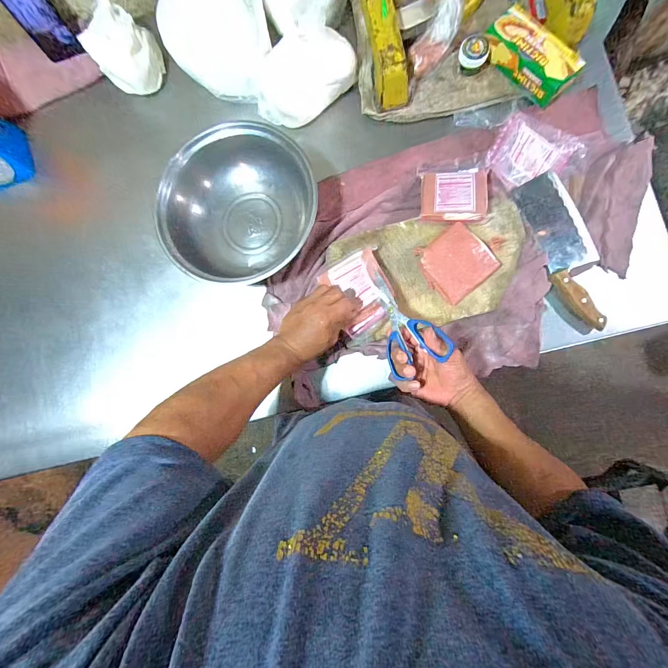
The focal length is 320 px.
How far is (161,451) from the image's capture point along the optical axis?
0.29 m

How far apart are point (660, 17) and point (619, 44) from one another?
1.613ft

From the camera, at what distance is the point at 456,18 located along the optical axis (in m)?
0.54

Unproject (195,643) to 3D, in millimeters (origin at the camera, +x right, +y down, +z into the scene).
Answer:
(-62, 138, 144)

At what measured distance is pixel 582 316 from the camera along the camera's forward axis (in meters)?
0.54

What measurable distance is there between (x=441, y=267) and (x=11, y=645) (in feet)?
1.81

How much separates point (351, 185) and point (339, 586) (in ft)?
1.98

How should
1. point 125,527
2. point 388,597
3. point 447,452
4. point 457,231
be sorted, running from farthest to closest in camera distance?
1. point 457,231
2. point 447,452
3. point 125,527
4. point 388,597

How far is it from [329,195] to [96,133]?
0.56 metres

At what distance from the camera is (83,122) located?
2.295 ft

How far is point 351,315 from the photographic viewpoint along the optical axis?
1.637ft

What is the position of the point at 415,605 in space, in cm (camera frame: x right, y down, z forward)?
(4.2, 14.2, 16.8)

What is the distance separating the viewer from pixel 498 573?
0.19 m

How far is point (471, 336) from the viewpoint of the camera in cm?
56.2

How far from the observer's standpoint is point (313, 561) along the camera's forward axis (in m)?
0.18

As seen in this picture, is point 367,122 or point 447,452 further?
point 367,122

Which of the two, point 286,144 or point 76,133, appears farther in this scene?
point 76,133

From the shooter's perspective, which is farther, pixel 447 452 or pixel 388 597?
pixel 447 452

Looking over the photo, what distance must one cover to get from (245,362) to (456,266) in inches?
14.14

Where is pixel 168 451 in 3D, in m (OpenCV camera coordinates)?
(-0.151, 0.106, 0.293)

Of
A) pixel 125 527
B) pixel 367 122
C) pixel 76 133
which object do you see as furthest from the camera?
pixel 76 133

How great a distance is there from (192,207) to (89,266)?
27.9 cm

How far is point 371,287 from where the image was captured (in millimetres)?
513
